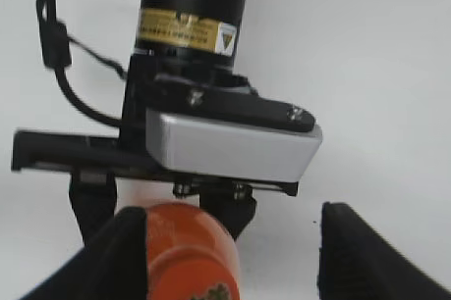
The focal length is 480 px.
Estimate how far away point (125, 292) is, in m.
0.098
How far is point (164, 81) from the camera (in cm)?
19.3
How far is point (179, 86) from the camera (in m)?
0.189
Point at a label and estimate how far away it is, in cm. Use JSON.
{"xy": [162, 25], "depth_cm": 23.7}
